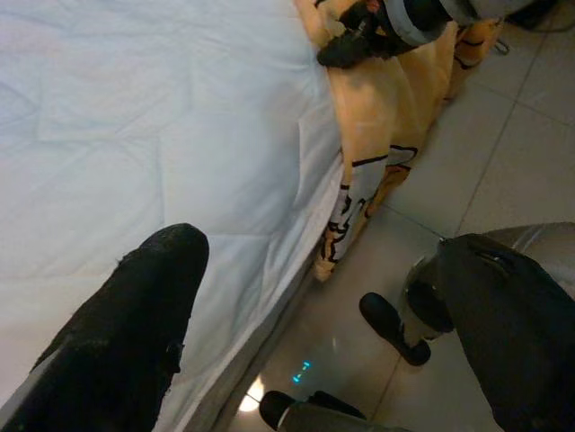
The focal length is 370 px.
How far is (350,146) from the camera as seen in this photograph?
1.205ft

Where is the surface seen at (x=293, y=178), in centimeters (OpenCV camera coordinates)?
(0.2, -3.4, 33.2)

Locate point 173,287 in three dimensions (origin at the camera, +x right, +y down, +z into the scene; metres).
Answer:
(-0.025, 0.015, 0.078)

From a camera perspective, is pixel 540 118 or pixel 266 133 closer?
pixel 266 133

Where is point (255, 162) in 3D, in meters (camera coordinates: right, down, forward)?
(-0.030, -0.046, 0.310)

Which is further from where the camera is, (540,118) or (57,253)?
(540,118)

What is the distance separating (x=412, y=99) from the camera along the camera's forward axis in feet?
1.333

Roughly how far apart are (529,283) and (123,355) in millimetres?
75

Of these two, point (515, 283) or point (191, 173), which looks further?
point (191, 173)

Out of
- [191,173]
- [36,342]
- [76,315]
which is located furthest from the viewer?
[191,173]

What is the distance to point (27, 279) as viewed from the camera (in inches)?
9.68

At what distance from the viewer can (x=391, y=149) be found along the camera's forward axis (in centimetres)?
44.1

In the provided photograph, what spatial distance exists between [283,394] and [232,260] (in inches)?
22.61

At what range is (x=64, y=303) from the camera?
9.65 inches

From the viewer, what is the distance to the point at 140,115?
29.8 centimetres

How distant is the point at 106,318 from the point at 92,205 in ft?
0.779

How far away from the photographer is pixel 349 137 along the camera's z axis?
0.363 meters

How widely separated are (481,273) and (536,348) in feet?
0.069

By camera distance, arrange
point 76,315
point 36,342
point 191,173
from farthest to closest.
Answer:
1. point 191,173
2. point 36,342
3. point 76,315

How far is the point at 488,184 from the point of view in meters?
0.963

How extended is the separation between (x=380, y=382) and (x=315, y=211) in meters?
0.584

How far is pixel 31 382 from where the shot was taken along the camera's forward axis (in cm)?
5.3

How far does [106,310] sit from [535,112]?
4.216ft
